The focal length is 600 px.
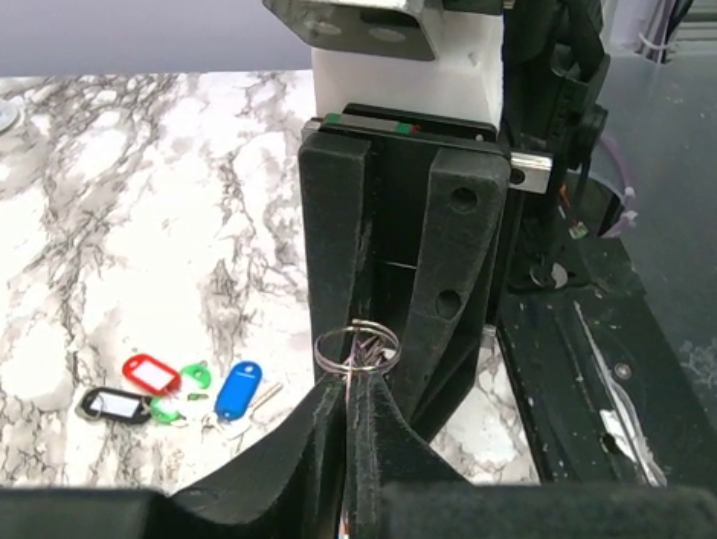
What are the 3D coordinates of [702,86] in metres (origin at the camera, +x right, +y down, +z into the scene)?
(0.404, -0.215, 0.700)

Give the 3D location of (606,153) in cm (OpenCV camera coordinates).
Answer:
(25.2, -11.7, 60.6)

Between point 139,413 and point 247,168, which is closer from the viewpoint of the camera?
point 139,413

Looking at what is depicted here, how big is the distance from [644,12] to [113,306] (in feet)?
2.233

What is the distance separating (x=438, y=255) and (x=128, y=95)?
57.7cm

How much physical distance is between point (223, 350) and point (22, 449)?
0.462 feet

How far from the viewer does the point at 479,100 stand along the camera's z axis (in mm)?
171

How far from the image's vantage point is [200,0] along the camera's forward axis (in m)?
0.667

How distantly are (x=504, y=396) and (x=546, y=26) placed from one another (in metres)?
0.256

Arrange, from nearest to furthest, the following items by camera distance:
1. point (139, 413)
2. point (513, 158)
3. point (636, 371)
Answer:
point (513, 158) → point (139, 413) → point (636, 371)

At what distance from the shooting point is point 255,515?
59 mm

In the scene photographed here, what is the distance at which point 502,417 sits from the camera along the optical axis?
0.399 m

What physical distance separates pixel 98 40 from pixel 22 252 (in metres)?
0.305

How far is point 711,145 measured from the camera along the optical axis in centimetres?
61.9

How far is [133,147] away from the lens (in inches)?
23.39

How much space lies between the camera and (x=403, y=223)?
0.641 ft

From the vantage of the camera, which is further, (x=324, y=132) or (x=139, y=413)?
(x=139, y=413)

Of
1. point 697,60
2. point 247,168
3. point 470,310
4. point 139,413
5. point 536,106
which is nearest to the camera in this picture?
point 470,310

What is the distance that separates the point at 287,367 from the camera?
42.5 centimetres

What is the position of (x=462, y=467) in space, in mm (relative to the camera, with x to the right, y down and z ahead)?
(67, 127, 374)

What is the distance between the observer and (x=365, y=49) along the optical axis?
166 millimetres

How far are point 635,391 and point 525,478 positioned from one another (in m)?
0.110

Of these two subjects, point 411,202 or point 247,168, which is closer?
point 411,202
